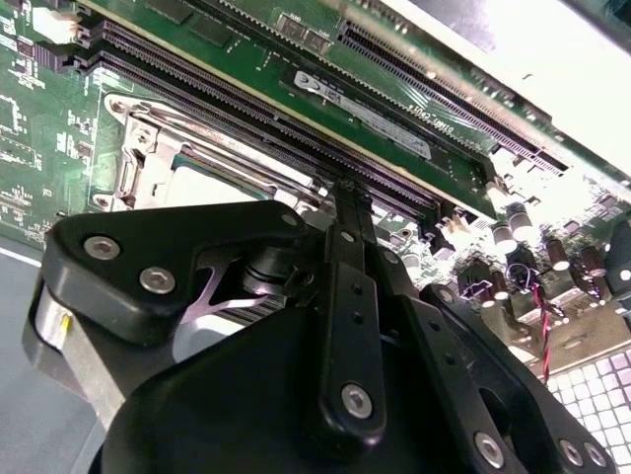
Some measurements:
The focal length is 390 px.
[request] Of the surface at (134, 229) and the surface at (301, 92), which lies nearer to the camera?
[reply] the surface at (134, 229)
[request] In terms of distance from the camera, by what margin does the surface at (621, 286) exceed the surface at (225, 37)? Write numbers in words.
[reply] five centimetres
[request] I need to know: is the surface at (96, 229) over 3 centimetres from the camera? True or false?
[reply] true
[request] Is the surface at (93, 274) nearer than 10 centimetres to the camera or not? True or false?
[reply] true
[request] What's the range from the camera to the surface at (448, 376)? Write numbers in words.
[reply] eight centimetres
